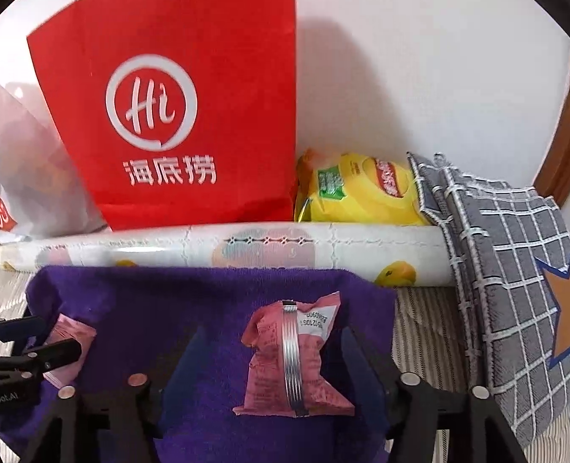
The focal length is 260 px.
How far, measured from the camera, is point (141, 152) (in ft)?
0.641

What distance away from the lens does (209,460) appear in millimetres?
123

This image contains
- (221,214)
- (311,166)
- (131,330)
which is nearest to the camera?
(131,330)

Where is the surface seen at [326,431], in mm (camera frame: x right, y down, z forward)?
(30, 134, 137)

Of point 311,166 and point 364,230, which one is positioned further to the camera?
point 311,166

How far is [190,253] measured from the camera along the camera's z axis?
0.205 meters

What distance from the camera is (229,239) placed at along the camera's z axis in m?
0.208

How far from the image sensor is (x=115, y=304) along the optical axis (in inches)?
7.95

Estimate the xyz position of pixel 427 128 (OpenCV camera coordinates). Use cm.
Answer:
(19.0, -14.2, 29.1)

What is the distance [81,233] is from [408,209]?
0.399 meters

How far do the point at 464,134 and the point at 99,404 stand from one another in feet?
1.440

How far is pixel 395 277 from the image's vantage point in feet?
0.689

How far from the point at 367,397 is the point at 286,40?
185mm

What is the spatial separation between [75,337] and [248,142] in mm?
226

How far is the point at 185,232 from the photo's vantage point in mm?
214

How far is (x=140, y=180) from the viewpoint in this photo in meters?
0.218

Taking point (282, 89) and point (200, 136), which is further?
point (200, 136)

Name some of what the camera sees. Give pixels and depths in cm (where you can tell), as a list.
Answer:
- darker pink crinkled packet [292, 362]: 13.0 cm
- grey checked cushion [523, 296]
- towel [150, 305]: 20.4 cm
- patterned white roll [235, 246]: 20.6 cm
- yellow chip bag [357, 191]: 25.8 cm
- red paper bag [176, 103]: 16.4 cm
